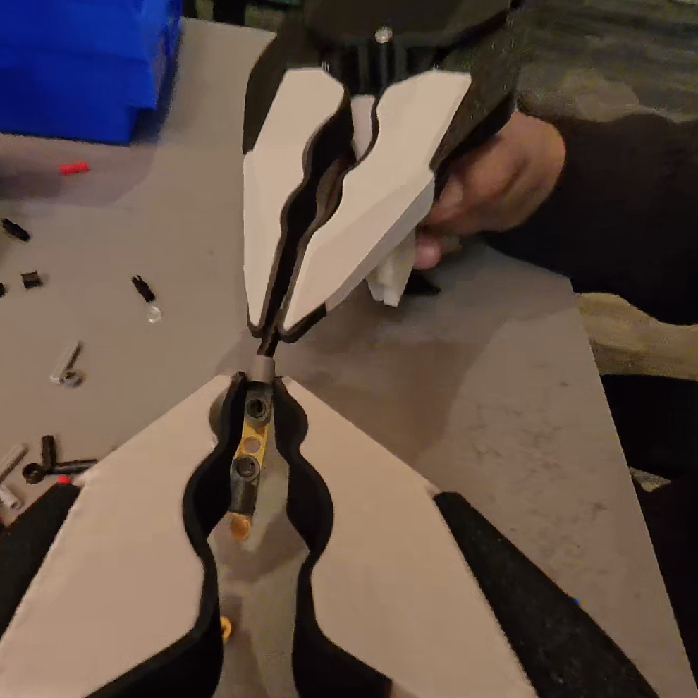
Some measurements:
Operator: How far from the camera would you say the spot at x=695, y=49 is? A rough figure will do.
Robot: Its depth is about 120 inches.
Operator: Guess how far the spot at x=456, y=154 is from the lens. A rough figure will do.
Robot: About 7 inches from the camera.
Operator: farther from camera: the spot at x=371, y=63 or the spot at x=254, y=319?
Robot: The more distant is the spot at x=371, y=63.
Operator: Let me know the depth of the spot at x=488, y=477. A rough figure will do.
Robot: Approximately 10 inches.
